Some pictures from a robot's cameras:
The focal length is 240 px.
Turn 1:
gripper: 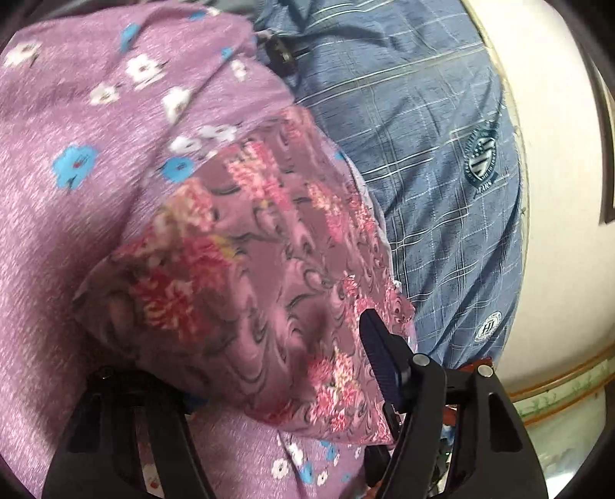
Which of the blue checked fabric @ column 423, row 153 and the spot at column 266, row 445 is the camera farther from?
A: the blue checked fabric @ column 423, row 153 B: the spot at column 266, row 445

A

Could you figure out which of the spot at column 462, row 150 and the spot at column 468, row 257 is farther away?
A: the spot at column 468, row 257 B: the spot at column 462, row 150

A

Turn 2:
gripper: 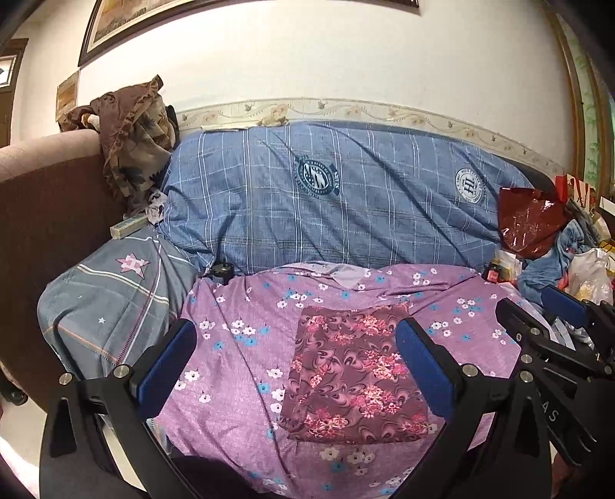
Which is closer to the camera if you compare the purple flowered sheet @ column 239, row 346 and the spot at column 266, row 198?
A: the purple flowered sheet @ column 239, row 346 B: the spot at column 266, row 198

A

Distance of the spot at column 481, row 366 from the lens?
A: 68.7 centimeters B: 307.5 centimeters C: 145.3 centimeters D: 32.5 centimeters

D

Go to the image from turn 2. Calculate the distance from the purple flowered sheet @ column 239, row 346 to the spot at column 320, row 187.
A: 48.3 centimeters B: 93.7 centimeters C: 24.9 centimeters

A

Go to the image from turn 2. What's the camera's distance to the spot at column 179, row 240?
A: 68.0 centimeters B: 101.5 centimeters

A

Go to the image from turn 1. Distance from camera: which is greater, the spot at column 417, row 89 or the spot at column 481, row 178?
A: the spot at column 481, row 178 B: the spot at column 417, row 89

A

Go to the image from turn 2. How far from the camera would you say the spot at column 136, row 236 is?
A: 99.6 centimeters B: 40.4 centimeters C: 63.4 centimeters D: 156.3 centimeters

C

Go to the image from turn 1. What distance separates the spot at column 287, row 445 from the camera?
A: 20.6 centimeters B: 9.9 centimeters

B

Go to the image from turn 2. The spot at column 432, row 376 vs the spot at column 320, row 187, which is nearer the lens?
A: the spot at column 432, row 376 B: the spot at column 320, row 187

A

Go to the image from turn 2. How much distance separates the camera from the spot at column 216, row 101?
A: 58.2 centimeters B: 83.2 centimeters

B

